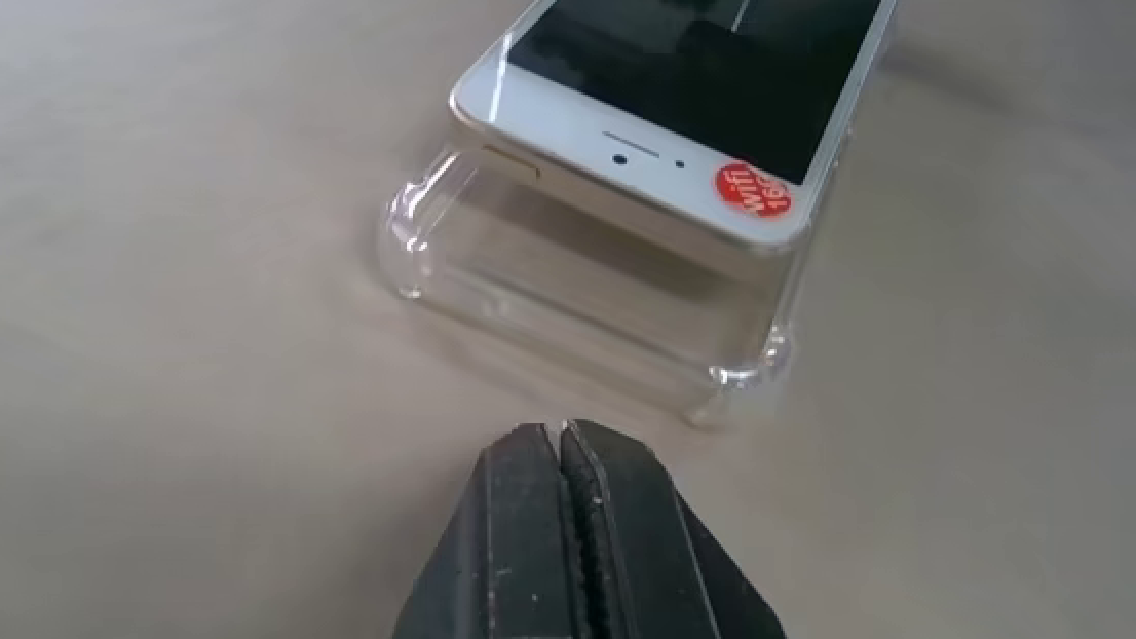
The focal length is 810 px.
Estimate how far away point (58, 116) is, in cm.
12.6
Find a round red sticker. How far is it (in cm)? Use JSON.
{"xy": [750, 190], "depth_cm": 11.0}
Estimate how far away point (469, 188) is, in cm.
12.7
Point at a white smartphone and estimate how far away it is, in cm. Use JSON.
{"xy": [705, 105], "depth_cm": 12.0}
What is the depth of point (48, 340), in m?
0.104
